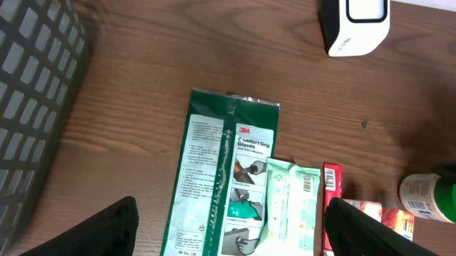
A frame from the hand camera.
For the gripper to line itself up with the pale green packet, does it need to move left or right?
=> right
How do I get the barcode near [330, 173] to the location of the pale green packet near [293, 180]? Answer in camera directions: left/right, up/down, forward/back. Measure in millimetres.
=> 63 mm left / 4 mm down / 24 mm back
